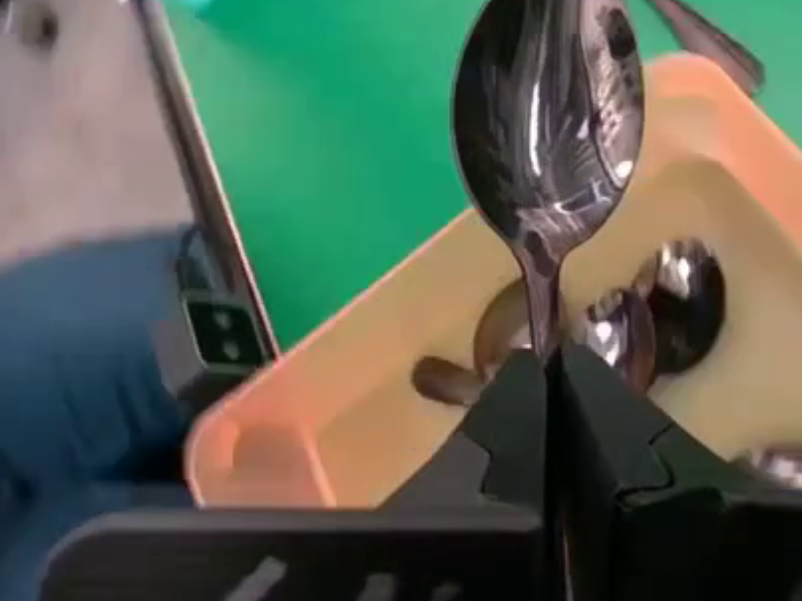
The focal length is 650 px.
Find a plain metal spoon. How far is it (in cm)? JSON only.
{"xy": [548, 96], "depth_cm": 10.1}
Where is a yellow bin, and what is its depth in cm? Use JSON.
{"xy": [783, 305], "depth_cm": 24.7}
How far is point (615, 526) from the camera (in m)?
0.065
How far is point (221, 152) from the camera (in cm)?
39.7
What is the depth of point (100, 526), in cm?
3.4
